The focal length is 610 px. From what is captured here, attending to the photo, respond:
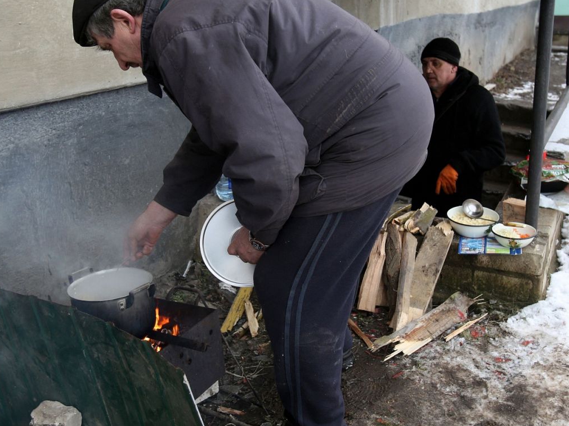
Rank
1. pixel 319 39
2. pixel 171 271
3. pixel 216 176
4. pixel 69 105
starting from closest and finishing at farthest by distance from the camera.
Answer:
pixel 319 39, pixel 216 176, pixel 69 105, pixel 171 271

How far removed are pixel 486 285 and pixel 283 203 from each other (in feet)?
8.50

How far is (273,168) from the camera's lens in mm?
1995

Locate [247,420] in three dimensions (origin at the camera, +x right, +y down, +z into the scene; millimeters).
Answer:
(-193, 1089, 3242)

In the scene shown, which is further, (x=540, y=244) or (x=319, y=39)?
(x=540, y=244)

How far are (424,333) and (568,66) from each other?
431cm

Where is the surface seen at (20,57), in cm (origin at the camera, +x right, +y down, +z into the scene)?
(-137, -81, 321)

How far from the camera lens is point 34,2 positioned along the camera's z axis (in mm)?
3225

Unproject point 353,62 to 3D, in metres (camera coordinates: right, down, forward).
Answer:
(0.25, -0.55, 2.20)

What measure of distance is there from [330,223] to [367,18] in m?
4.15

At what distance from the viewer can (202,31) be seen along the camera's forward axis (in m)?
1.97

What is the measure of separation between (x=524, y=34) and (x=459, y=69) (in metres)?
10.6

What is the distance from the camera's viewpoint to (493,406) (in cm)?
325

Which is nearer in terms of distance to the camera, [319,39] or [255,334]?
[319,39]

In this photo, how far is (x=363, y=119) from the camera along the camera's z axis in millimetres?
2251

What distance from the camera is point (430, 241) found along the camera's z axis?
13.7 feet

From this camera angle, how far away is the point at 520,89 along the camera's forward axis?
1049cm

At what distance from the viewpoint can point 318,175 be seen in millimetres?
2289

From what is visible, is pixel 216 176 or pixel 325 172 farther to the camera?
pixel 216 176

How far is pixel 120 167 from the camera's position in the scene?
400 cm

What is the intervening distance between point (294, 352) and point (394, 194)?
79 cm

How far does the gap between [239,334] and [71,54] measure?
78.9 inches

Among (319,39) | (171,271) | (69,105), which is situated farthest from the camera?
(171,271)
